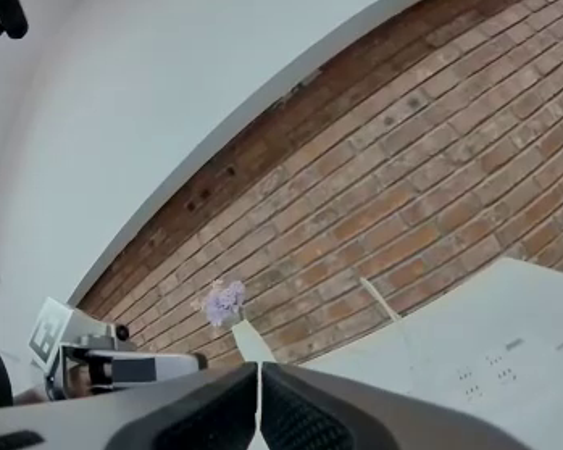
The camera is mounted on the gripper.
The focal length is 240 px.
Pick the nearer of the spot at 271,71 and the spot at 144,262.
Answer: The spot at 271,71.
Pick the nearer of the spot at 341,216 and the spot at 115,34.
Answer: The spot at 341,216.
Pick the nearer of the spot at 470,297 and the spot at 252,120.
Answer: The spot at 470,297.
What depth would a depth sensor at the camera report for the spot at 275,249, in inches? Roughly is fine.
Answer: 28 inches.
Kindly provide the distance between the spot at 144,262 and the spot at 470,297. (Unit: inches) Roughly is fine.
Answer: 43 inches.
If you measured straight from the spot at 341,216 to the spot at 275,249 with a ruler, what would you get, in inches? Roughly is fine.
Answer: 8 inches.
